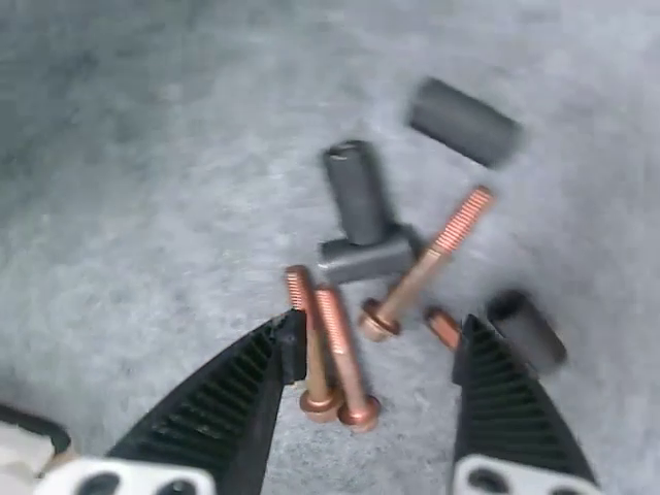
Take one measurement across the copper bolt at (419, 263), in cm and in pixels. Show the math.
True span ≈ 6.8 cm
Opposite edges: (368, 336), (465, 199)
Apparent span = √((465 - 368)² + (336 - 199)²) = 168 px
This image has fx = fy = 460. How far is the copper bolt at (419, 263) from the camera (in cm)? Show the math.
Depth = focal length · true span / apparent span = 460 · 6.8 / 168 = 18.6 cm
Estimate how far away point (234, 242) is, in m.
0.193
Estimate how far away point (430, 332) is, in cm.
21.0
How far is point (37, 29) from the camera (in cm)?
15.9
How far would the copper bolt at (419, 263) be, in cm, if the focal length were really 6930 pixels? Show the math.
Depth = focal length · true span / apparent span = 6930 · 6.8 / 168 = 280.5 cm
